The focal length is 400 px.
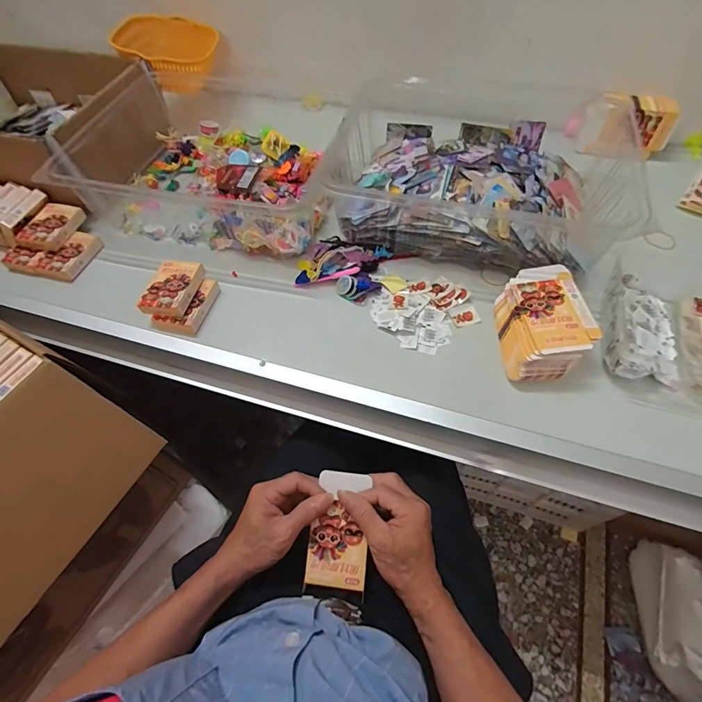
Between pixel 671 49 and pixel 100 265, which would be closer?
pixel 100 265

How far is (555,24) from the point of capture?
2.942 ft

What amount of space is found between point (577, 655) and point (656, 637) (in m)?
0.185

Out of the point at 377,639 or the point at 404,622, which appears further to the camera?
the point at 404,622

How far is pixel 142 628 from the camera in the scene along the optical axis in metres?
0.379

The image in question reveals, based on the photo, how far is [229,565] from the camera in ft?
1.361

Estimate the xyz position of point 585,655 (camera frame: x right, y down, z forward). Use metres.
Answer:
(0.538, 0.699, 0.914)

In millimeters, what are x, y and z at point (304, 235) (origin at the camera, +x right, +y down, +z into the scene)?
(-75, -185, 641)

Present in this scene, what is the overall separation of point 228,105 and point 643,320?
903 mm

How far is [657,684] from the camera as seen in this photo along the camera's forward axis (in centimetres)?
88.2

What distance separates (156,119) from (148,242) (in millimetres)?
308

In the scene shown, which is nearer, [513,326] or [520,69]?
[513,326]

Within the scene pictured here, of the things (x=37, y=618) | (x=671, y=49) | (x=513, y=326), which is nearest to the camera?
(x=513, y=326)

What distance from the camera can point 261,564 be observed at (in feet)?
1.377

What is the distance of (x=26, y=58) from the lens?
0.784m

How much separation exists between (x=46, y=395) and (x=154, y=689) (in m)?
0.324

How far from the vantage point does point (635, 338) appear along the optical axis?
20.92 inches

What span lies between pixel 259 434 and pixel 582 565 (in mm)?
923

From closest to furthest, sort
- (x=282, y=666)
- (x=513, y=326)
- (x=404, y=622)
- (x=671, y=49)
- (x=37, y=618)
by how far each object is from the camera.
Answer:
1. (x=282, y=666)
2. (x=404, y=622)
3. (x=513, y=326)
4. (x=37, y=618)
5. (x=671, y=49)

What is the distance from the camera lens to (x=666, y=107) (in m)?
0.725

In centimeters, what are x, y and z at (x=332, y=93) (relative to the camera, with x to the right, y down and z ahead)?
(-4.0, -55.5, 86.0)

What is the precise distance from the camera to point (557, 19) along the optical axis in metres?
0.892

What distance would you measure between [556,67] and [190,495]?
126.7 cm
